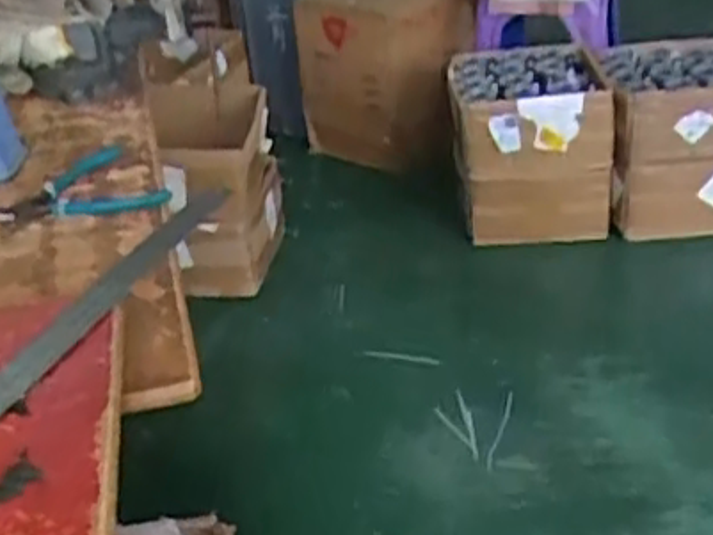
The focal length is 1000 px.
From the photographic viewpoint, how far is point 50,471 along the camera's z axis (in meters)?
0.545

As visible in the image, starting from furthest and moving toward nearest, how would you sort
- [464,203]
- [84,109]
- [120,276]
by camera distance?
[464,203] > [84,109] > [120,276]

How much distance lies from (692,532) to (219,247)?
3.856ft

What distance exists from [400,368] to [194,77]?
110.0 cm

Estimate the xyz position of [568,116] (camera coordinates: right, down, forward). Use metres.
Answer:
(0.455, -0.325, 2.136)

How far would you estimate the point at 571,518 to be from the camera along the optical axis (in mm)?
1546

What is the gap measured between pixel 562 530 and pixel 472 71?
1261 mm

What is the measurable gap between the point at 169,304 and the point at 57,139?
1.430 feet

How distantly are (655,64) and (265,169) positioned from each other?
913 mm

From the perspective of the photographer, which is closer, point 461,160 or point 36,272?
point 36,272

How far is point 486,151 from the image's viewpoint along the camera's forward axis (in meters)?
2.272

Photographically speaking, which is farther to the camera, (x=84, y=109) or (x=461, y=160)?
(x=461, y=160)

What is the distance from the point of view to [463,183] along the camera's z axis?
7.705 feet

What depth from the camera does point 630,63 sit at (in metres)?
2.117

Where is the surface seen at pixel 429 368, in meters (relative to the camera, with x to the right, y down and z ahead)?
(0.142, 0.196, 1.942)

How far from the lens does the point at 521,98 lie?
2163 millimetres

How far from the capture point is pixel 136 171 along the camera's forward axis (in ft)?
3.269

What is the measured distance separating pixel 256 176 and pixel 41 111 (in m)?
1.156

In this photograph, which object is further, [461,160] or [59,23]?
[461,160]

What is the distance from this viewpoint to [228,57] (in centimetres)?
254.3

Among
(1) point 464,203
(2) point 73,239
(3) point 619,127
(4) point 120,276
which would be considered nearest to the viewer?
(4) point 120,276

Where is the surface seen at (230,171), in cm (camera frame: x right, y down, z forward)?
(-26.3, -20.1, 211.8)

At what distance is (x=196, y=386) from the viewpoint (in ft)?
2.229
